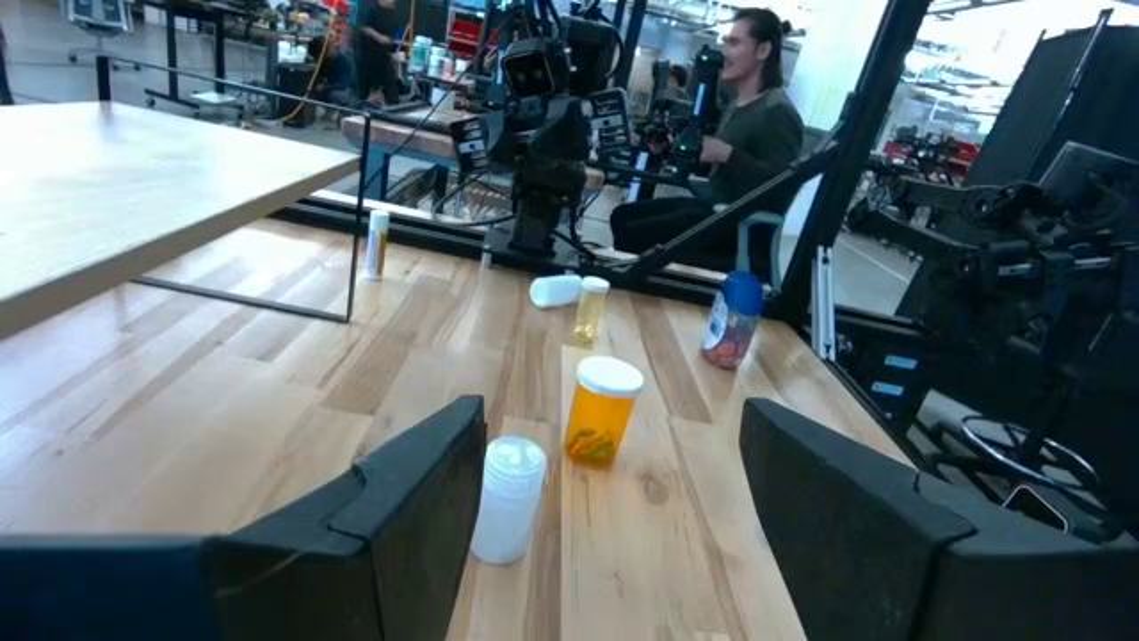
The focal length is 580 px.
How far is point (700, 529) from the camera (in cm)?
36.8
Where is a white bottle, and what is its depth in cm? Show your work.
Position in the image: (511, 465)
Endpoints: (500, 563), (519, 438)
Apparent span = sqrt((519 - 500)^2 + (563 - 438)^2) = 126 px
True span: about 6.9 cm
Depth = focal length * true span / apparent span = 580 * 6.9 / 126 = 31.8 cm
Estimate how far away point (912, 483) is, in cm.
7.2
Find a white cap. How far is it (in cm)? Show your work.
Position in the image: (611, 376)
Endpoints: (577, 376), (641, 376)
Apparent span = 641 - 577 = 64 px
True span: about 4.3 cm
Depth = focal length * true span / apparent span = 580 * 4.3 / 64 = 39.0 cm
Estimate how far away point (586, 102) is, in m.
0.589
